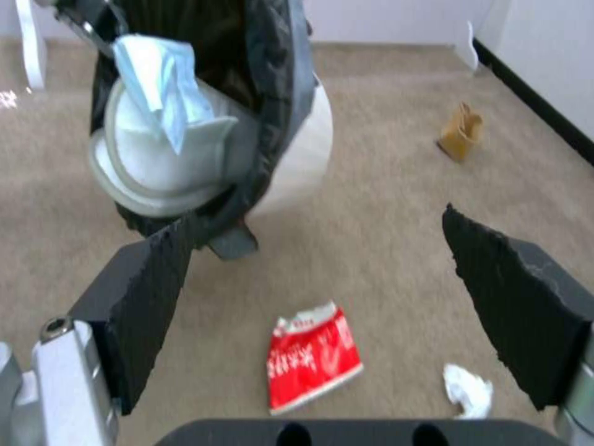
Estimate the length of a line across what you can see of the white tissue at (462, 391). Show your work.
Real size ≈ 7.6 cm
Edges: (446, 391), (492, 391)
Size in the image = 492 − 446 = 46 px
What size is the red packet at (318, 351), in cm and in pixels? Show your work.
Real size ≈ 15.1 cm
Edges: (267, 370), (353, 339)
Size in the image = √((353 − 267)² + (370 − 339)²) = 91 px
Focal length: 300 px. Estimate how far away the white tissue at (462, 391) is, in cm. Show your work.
Distance from the camera = focal length × real size / size in the image = 300 × 7.6 / 46 = 49.6 cm
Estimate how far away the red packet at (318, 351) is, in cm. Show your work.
Distance from the camera = focal length × real size / size in the image = 300 × 15.1 / 91 = 49.8 cm
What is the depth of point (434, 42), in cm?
134.5
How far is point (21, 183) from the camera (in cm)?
54.2
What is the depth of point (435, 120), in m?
1.036
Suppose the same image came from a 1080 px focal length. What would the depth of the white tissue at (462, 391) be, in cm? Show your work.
Distance from the camera = focal length × real size / size in the image = 1080 × 7.6 / 46 = 178.4 cm
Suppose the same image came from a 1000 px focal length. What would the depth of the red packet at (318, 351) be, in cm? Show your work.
Distance from the camera = focal length × real size / size in the image = 1000 × 15.1 / 91 = 165.9 cm
